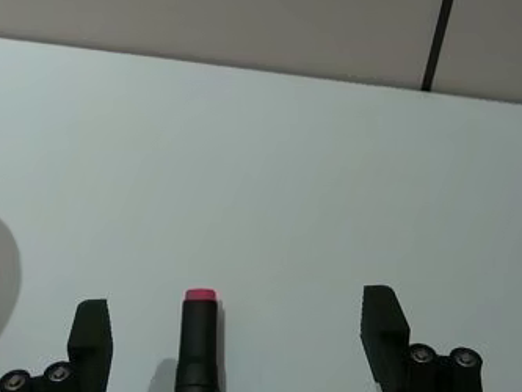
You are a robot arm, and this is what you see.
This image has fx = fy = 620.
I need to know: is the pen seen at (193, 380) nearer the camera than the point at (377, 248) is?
Yes

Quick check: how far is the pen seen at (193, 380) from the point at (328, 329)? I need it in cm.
5.7 cm

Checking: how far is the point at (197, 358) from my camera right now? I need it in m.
0.235 m

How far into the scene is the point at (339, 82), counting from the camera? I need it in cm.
32.3 cm

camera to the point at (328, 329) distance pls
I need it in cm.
25.3 cm

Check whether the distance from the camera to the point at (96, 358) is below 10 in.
Yes

